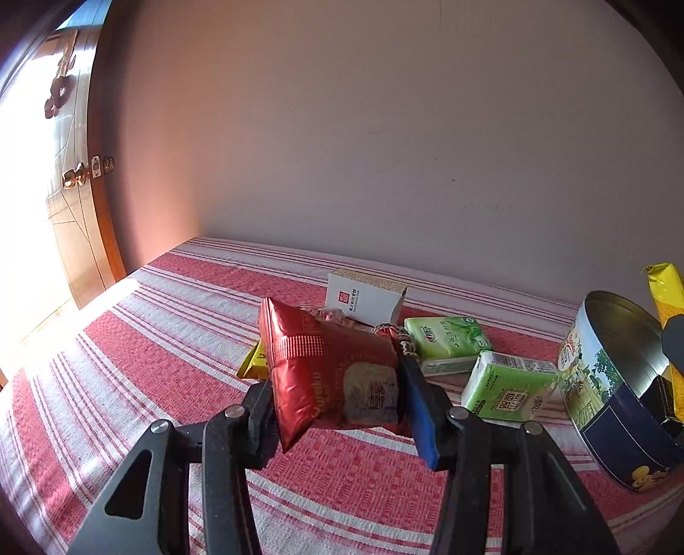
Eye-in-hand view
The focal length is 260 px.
(1) Moving straight from the camera at a steady speed, which of the yellow packet at (254, 363) or the red snack packet at (329, 375) would be reached sooner?
Solution: The red snack packet.
(2) If you read the photo like a line of English text, does the cloth at (170, 354) come before or after the middle?
Solution: Before.
